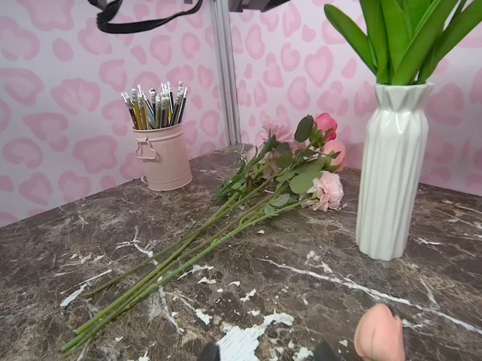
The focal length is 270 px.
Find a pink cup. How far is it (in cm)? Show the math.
Position in the image: (162, 154)
Edge pixels: (157, 129), (168, 190)
Span in the image = √((168 - 157)² + (190 - 129)²) = 62 px
Real span ≈ 11.2 cm
Distance = focal length × real span / span in the image = 270 × 11.2 / 62 = 48.8 cm
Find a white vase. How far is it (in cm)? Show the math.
Position in the image: (395, 134)
Edge pixels: (381, 259), (402, 86)
Span in the image = √((402 - 381)² + (259 - 86)²) = 174 px
Real span ≈ 17.8 cm
Distance = focal length × real span / span in the image = 270 × 17.8 / 174 = 27.6 cm
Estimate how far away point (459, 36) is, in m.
0.239
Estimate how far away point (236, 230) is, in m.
0.381
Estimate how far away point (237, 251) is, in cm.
36.3
